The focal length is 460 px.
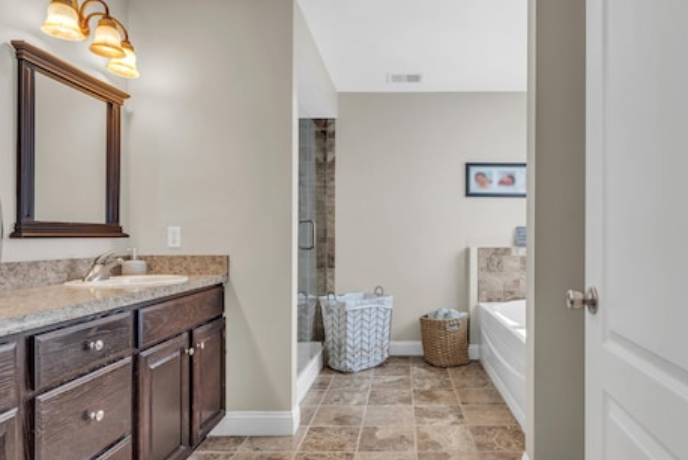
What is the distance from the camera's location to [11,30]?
6.58 feet

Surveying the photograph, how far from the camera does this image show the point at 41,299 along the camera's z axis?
1621mm

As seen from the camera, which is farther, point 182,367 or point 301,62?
point 301,62

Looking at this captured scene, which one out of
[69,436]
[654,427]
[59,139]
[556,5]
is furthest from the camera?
[59,139]

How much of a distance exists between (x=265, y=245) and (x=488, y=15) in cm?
196

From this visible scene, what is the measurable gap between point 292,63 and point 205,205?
0.94 meters

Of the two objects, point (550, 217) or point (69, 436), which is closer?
point (69, 436)

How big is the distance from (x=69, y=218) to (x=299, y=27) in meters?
1.62

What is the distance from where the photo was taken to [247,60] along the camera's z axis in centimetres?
267

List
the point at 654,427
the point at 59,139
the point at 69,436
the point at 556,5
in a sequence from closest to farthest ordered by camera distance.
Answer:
the point at 654,427 → the point at 69,436 → the point at 556,5 → the point at 59,139

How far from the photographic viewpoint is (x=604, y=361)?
932 millimetres

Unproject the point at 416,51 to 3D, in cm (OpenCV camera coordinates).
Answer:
(56, -133, 338)

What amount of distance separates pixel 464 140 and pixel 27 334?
3746 mm

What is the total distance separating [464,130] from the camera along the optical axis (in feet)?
14.0

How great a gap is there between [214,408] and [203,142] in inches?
57.3

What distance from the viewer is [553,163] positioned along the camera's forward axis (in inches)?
75.5

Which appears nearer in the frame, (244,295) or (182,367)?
(182,367)

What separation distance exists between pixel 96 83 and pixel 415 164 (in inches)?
106

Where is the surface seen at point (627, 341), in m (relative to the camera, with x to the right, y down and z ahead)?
(0.56, 0.22, 0.83)

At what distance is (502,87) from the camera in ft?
13.5

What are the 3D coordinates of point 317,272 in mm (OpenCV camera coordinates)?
(-230, 407, 4391)

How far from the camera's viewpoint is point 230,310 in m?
2.68

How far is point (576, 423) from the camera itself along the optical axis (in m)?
1.90
